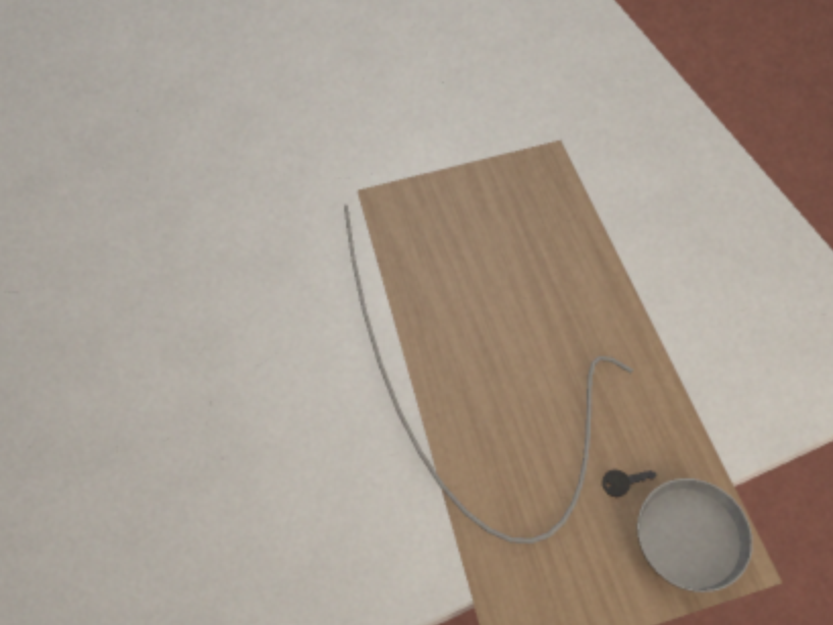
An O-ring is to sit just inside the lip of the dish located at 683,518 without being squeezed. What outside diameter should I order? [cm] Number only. 7.4
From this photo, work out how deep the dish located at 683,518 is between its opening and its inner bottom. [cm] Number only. 1.3
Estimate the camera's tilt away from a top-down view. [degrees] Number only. 32
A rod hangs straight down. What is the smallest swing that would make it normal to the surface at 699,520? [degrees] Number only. 0
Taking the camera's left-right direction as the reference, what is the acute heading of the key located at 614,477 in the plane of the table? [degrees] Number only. 1
